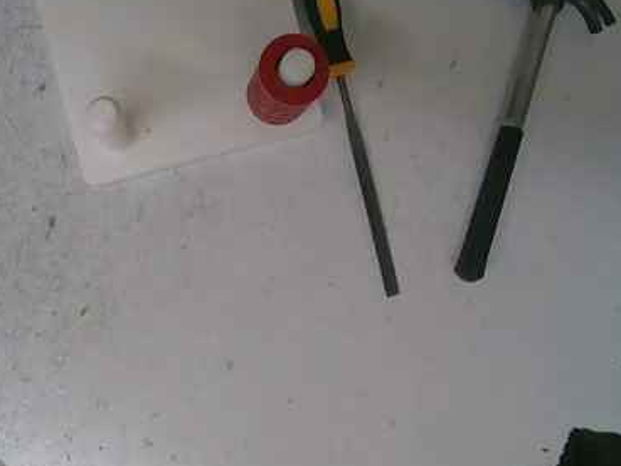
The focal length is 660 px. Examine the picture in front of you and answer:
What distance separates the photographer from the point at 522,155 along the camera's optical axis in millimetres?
362

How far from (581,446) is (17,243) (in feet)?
0.917

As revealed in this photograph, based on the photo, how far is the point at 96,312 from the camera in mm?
312

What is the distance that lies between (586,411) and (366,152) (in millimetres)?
183

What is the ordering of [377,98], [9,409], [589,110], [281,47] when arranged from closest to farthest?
[281,47]
[9,409]
[377,98]
[589,110]

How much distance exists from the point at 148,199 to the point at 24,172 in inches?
2.45

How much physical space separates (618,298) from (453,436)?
117 millimetres

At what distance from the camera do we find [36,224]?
12.09 inches

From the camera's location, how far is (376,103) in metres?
0.346

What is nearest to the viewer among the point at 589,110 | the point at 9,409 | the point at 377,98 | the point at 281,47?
the point at 281,47

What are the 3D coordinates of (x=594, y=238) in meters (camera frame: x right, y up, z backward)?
(0.151, -0.003, -0.370)

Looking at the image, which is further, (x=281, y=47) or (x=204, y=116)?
(x=204, y=116)

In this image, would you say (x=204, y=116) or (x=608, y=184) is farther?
(x=608, y=184)

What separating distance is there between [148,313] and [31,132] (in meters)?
0.107

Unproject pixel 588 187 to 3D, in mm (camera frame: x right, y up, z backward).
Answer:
(147, 24, -370)

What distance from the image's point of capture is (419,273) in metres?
0.348

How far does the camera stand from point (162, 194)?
321 mm

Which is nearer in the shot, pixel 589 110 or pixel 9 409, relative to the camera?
pixel 9 409

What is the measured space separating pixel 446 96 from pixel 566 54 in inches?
2.80

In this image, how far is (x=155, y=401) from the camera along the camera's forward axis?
318 mm

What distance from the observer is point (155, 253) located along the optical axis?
0.319 m

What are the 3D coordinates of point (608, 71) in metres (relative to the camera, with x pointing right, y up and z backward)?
(0.159, 0.087, -0.374)

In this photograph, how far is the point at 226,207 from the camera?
328mm
